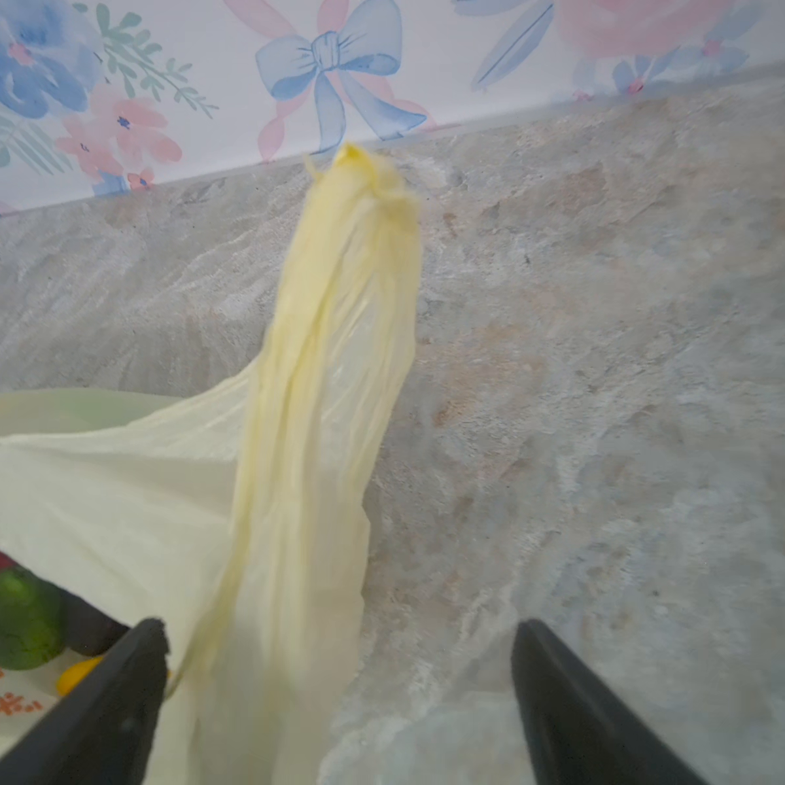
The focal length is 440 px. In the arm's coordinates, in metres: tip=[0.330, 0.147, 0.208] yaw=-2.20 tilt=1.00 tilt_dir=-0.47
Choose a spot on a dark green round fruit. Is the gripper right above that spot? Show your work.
Dark green round fruit: pixel (18, 619)
Spot straight below the gripper: (362, 646)
Error right in the picture ≈ -0.237 m
Error up in the picture ≈ 0.015 m
Picture right, in the arm's axes = (cos(yaw), sin(yaw)) = (cos(-2.20), sin(-2.20)) = (-0.589, -0.808)
Picture up, in the arm's axes = (-sin(yaw), cos(yaw)) = (0.808, -0.589)
Move = error right × picture right + error up × picture up = -0.237 × (-0.589, -0.808) + 0.015 × (0.808, -0.589) = (0.152, 0.183) m
New position = tip + move = (0.330, 0.147) + (0.152, 0.183) = (0.482, 0.330) m
Distance to move = √(0.152² + 0.183²) = 0.238 m
Lined up (within 0.02 m)? 0.238 ≥ 0.02, so no
